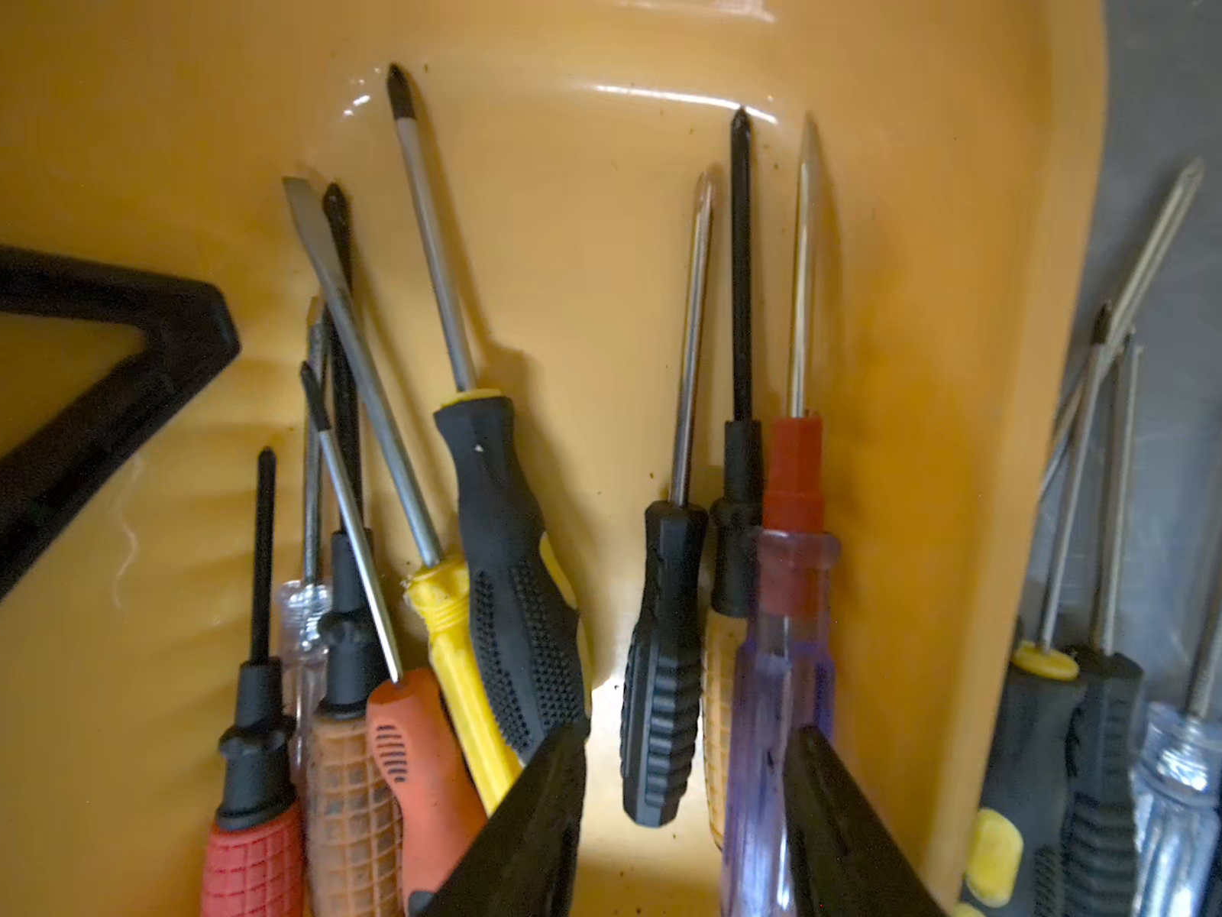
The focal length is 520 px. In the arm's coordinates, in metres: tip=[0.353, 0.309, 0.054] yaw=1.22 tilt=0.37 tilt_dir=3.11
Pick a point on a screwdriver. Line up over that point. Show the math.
Screwdriver: pixel (662, 670)
Where the gripper would land: (680, 694)
Gap right in the picture ≈ -0.004 m
Gap up in the picture ≈ 0.005 m
Picture right, in the arm's axes = (cos(yaw), sin(yaw)) = (cos(1.22), sin(1.22)) = (0.344, 0.939)
Picture up, in the arm's axes = (-sin(yaw), cos(yaw)) = (-0.939, 0.344)
Move = gap right × picture right + gap up × picture up = -0.004 × (0.344, 0.939) + 0.005 × (-0.939, 0.344) = (-0.006, -0.002) m
Goal = tip + move = (0.353, 0.309) + (-0.006, -0.002) = (0.347, 0.307) m
Length of the move = √((-0.006)² + (-0.002)²) = 0.006 m
Already lined up (within 0.02 m)? 0.006 < 0.02, so yes
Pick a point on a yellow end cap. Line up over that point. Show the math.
Yellow end cap: pixel (993, 864)
Where the gripper would land: (680, 694)
Gap right in the picture ≈ 0.071 m
Gap up in the picture ≈ -0.037 m
Picture right, in the arm's axes = (cos(yaw), sin(yaw)) = (cos(1.22), sin(1.22)) = (0.344, 0.939)
Picture up, in the arm's axes = (-sin(yaw), cos(yaw)) = (-0.939, 0.344)
Move = gap right × picture right + gap up × picture up = 0.071 × (0.344, 0.939) + (-0.037) × (-0.939, 0.344) = (0.059, 0.054) m
Goal = tip + move = (0.353, 0.309) + (0.059, 0.054) = (0.412, 0.363) m
Length of the move = √(0.059² + 0.054²) = 0.080 m
Already lined up (within 0.02 m)? 0.080 ≥ 0.02, so no
